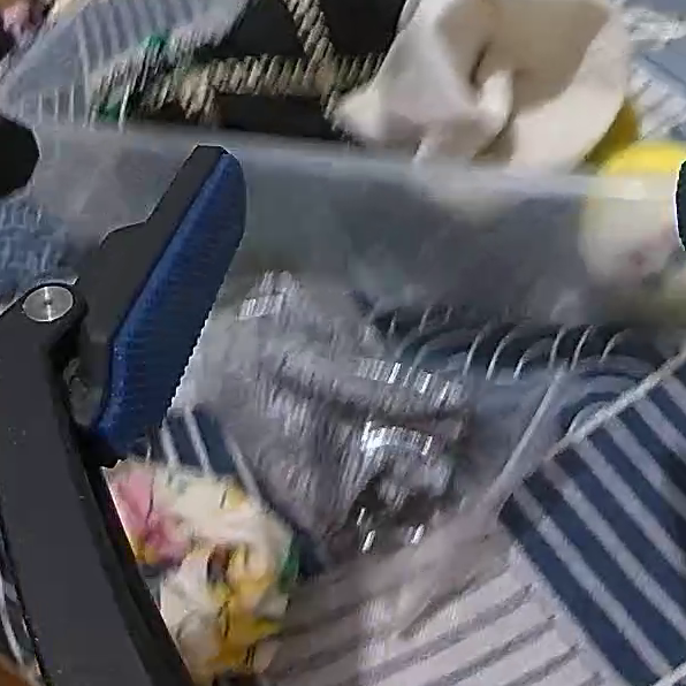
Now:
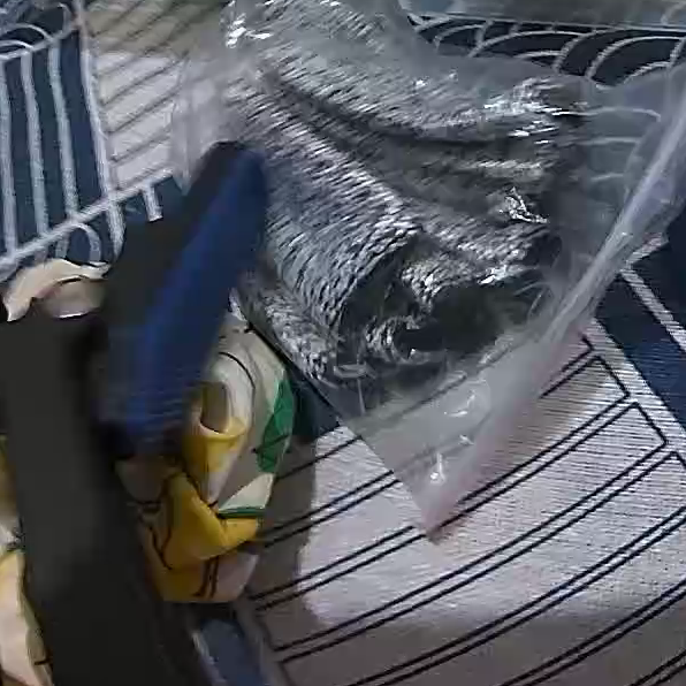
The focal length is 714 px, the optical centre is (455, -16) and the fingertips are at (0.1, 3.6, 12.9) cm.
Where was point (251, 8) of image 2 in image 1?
[251, 308]
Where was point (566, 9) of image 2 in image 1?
[486, 297]
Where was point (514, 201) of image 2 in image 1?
[441, 448]
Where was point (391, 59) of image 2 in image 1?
[353, 354]
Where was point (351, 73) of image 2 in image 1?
[325, 365]
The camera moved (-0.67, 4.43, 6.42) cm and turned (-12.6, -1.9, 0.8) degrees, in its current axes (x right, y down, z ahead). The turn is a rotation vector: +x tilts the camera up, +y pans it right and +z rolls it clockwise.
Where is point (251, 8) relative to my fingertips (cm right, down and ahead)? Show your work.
In image 1: (251, 308)
Lens distortion: too large to triangulate
Depth ≈ 13.0 cm
Right of the camera = (x − centre x) × depth / focal length = (251 − 455) × 13.0 / 714 = -3.7 cm
Down from the camera = (y − centre y) × depth / focal length = (8 − (-16)) × 13.0 / 714 = 0.4 cm
From the fingertips = (right, down, depth) − fingertips = (-3.7, 0.4, 13.0) − (0.1, 3.6, 12.9) = (-3.8, -3.2, 0.1) cm
Would closing now pinch that exact spot? no
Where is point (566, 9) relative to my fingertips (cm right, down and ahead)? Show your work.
In image 1: (486, 297)
Lens distortion: too large to triangulate
Depth ≈ 14.7 cm
Right of the camera = (x − centre x) × depth / focal length = (566 − 455) × 14.7 / 714 = 2.3 cm
Down from the camera = (y − centre y) × depth / focal length = (9 − (-16)) × 14.7 / 714 = 0.5 cm
From the fingertips = (right, down, depth) − fingertips = (2.3, 0.5, 14.7) − (0.1, 3.6, 12.9) = (2.2, -3.1, 1.8) cm
Would closing now pinch that exact spot? no
